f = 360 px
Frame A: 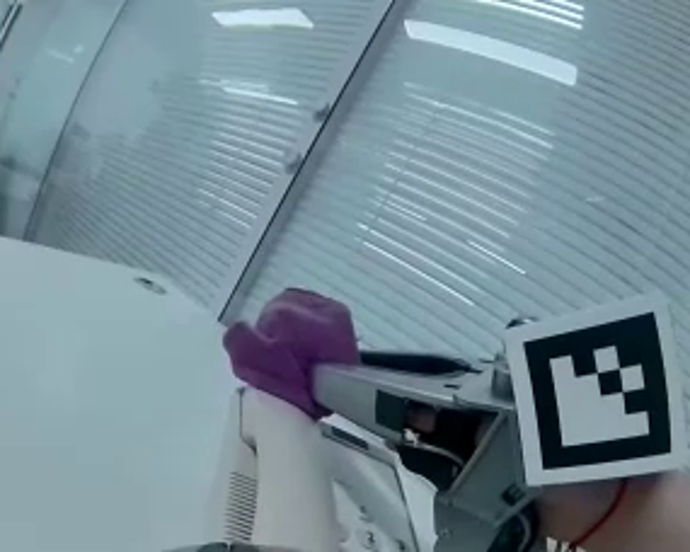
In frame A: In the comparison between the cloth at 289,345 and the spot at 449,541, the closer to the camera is the spot at 449,541.
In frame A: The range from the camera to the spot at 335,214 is 66 cm.
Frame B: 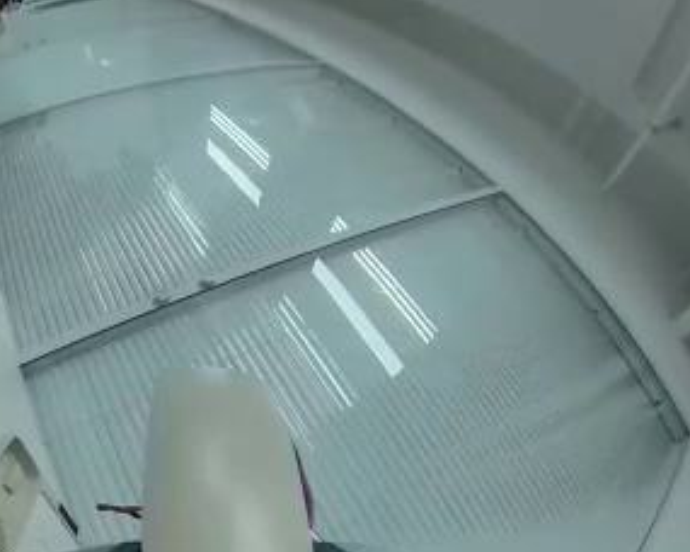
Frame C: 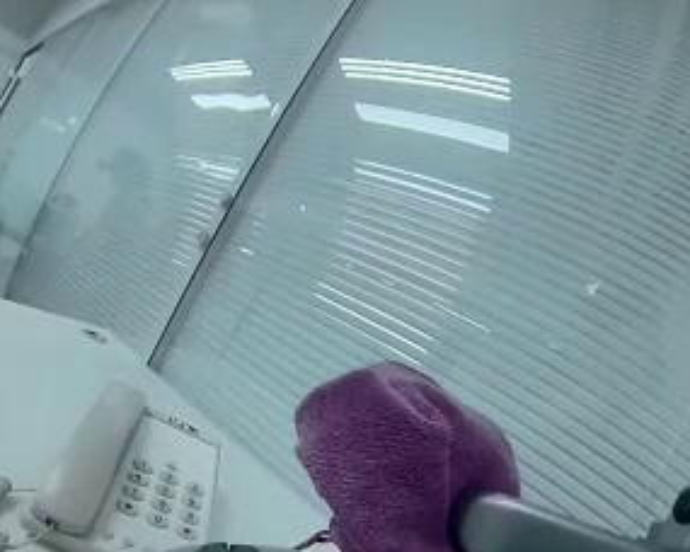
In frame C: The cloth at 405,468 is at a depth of 11 cm.
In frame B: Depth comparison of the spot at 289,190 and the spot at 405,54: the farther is the spot at 405,54.
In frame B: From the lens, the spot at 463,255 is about 115 cm away.
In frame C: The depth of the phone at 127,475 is 26 cm.
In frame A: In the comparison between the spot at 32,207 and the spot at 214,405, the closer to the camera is the spot at 214,405.
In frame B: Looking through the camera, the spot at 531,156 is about 186 cm away.
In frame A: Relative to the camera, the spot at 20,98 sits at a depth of 148 cm.
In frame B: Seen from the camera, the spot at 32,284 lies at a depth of 63 cm.
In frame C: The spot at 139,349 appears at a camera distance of 78 cm.
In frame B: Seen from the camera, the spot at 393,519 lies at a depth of 59 cm.
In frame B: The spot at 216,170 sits 106 cm from the camera.
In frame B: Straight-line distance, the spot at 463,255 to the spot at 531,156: 106 cm.
